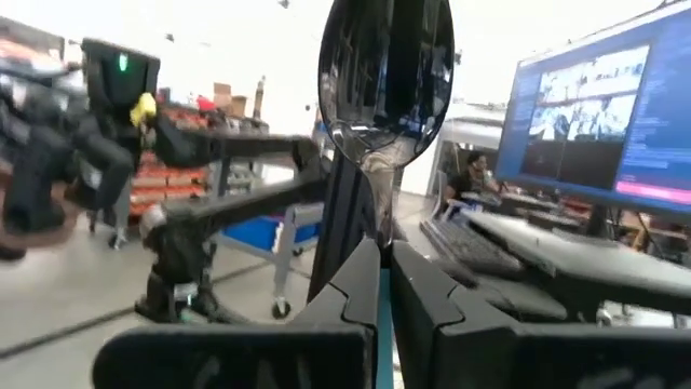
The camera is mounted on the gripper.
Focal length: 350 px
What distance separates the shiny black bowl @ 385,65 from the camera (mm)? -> 103 mm
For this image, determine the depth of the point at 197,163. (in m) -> 0.436 m
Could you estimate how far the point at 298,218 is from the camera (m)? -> 2.103 m
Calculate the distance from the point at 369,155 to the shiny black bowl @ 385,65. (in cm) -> 2.7 cm
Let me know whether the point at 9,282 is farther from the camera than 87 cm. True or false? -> true
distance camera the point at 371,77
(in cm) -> 10.4 cm
